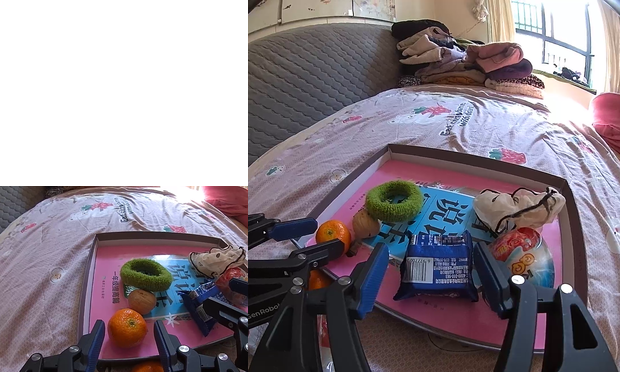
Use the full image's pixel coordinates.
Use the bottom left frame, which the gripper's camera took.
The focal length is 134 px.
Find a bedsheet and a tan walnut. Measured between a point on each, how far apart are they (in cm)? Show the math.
Bedsheet: pixel (24, 274), depth: about 20.3 cm
Tan walnut: pixel (142, 299), depth: about 15.3 cm
Gap across the image: about 22.6 cm
Depth gap = 20.3 - 15.3 = 5.0 cm
Straight-line distance = sqrt(gap across the image^2 + depth gap^2) = sqrt(22.6^2 + 5.0^2) = 23.1 cm
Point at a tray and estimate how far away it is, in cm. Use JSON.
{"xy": [86, 296], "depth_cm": 16.5}
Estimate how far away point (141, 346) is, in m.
0.142
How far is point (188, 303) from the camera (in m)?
0.163
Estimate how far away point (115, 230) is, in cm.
30.5
